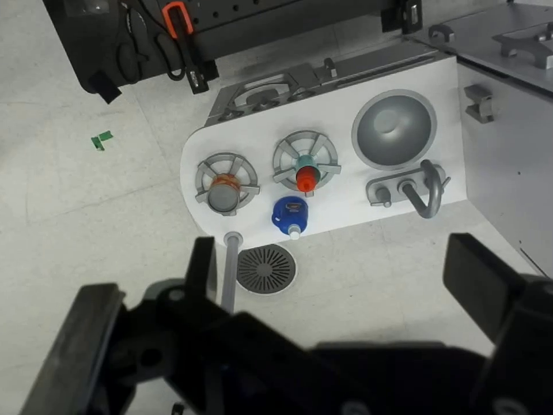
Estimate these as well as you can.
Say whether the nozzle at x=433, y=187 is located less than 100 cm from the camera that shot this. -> Yes.
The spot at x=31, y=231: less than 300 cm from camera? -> Yes.
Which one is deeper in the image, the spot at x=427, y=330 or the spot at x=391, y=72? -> spot at x=427, y=330
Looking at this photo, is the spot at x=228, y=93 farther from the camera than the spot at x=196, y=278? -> Yes.
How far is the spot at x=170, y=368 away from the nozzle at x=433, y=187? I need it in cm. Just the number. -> 78.4
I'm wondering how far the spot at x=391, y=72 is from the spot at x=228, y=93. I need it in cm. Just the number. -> 42.8
